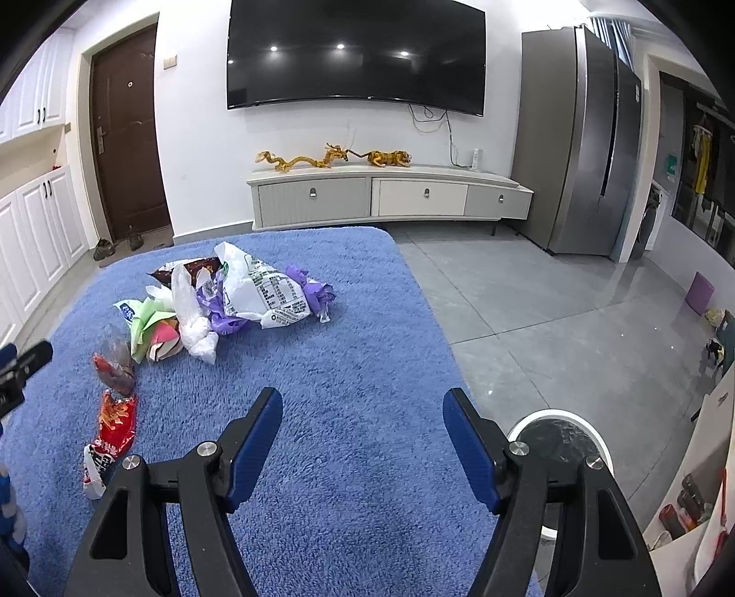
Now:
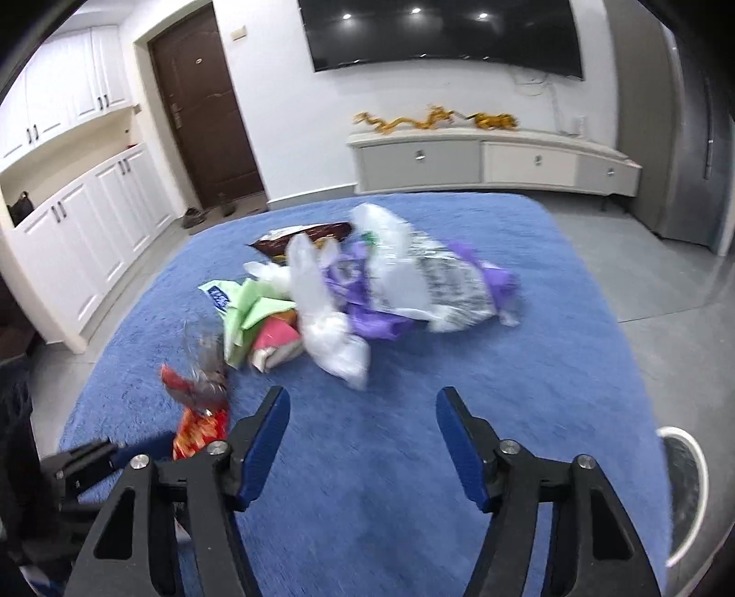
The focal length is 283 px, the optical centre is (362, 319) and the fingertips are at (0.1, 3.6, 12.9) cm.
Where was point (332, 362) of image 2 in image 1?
[196, 348]
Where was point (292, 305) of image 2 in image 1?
[174, 314]
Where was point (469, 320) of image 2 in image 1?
[291, 319]
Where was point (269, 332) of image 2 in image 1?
[159, 333]
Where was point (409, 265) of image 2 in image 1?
[250, 283]
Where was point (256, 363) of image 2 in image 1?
[151, 355]
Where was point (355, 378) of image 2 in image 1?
[209, 358]
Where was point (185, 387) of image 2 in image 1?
[109, 369]
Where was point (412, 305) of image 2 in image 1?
[250, 310]
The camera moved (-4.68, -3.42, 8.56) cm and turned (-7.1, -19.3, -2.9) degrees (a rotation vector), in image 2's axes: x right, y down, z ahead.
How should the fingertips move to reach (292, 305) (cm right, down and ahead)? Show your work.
Same point in image 1: (174, 314)
Lens distortion: large, but it has little effect on this depth
Without the rotation = (174, 314) rotated by (7.1, 19.3, 2.9) degrees = (290, 275)
Parallax in y = 275 - 305 = -30 px
Pixels from centre = 275 - 319 = -44 px
Depth = (focal length * move down - pixels from centre * move ahead) / parallax = (283 * (-3.42) - (-44) * 8.56) / (-30) = (-967.86 - (-376.64)) / (-30) = -591.22 / (-30) = 19.7 cm
Right of the camera = (x - centre x) * depth / focal length = (292 - 362) * 19.7 / 283 = -4.9 cm
Down from the camera = (y - centre y) * depth / focal length = (305 - 319) * 19.7 / 283 = -1.0 cm
From the fingertips = (right, down, depth) - fingertips = (-4.9, -1.0, 19.7) - (0.1, 3.6, 12.9) = (-5.0, -4.6, 6.8) cm
Between the fingers? no
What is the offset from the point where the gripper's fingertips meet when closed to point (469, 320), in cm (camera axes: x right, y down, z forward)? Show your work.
Same point in image 1: (291, 319)
Lens distortion: too large to triangulate
Depth: about 17.5 cm
Right of the camera: about 6.9 cm
Down from the camera: about 0.1 cm
From the fingertips = (right, down, depth) - fingertips = (6.9, 0.1, 17.5) - (0.1, 3.6, 12.9) = (6.8, -3.5, 4.6) cm
Between the fingers? no
